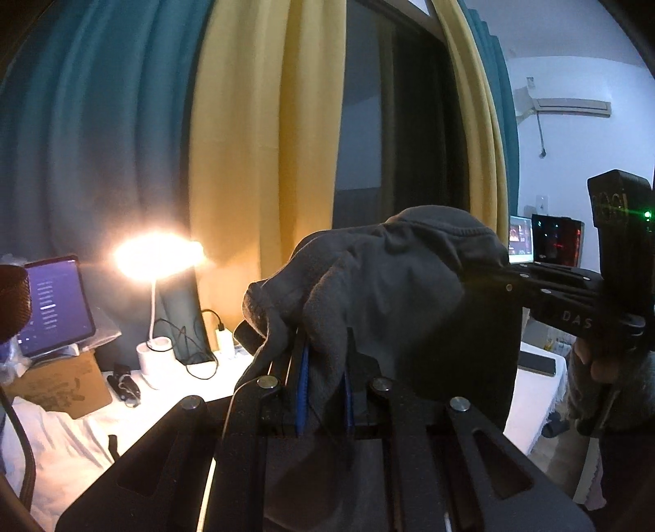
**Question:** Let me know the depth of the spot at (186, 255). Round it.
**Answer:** 15 inches

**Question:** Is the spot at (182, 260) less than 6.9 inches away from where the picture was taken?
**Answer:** no

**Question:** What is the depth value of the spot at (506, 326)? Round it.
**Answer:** 5 inches

